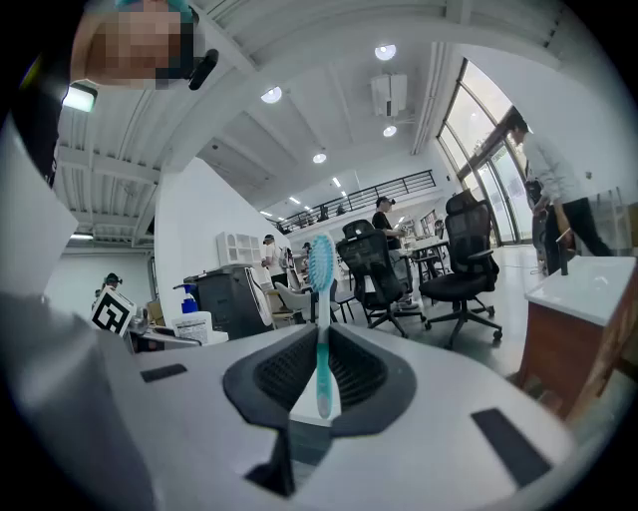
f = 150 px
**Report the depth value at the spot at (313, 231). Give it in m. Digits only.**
6.676

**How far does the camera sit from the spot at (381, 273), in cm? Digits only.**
127.7

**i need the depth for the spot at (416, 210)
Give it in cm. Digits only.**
545.3

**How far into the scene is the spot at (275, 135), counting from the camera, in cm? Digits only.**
466.2

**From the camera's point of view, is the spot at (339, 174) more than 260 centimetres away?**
yes

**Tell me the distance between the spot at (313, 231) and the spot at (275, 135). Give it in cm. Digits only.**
420.0

